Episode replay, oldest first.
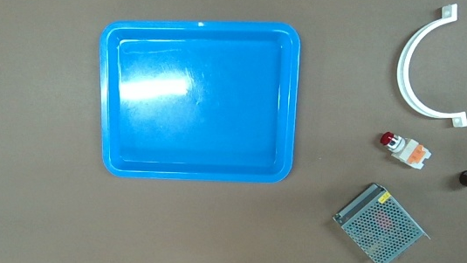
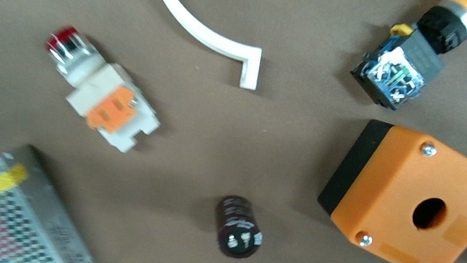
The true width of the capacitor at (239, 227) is 2.7 centimetres.
